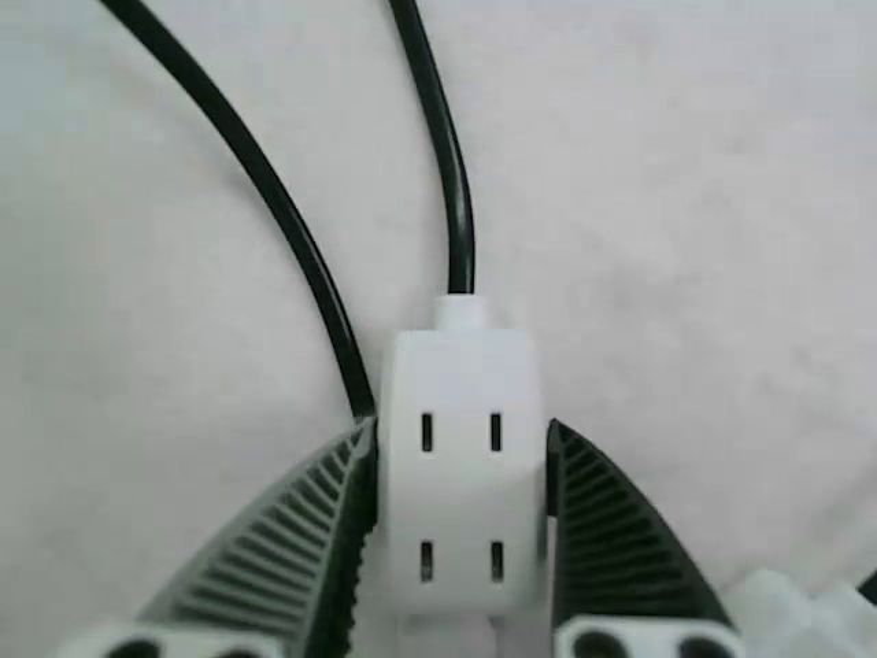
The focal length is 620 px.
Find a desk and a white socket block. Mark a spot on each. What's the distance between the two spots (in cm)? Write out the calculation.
Desk: pixel (713, 206), depth ~ 12.3 cm
White socket block: pixel (459, 480), depth ~ 10.8 cm
Difference across the image ~ 7.2 cm
Depth difference = 12.3 - 10.8 = 1.5 cm
Total distance = sqrt(difference across the image**2 + depth difference**2) = sqrt(7.2**2 + 1.5**2) = 7.4 cm
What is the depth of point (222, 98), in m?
0.119
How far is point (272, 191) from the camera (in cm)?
12.5
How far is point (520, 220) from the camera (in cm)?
12.7
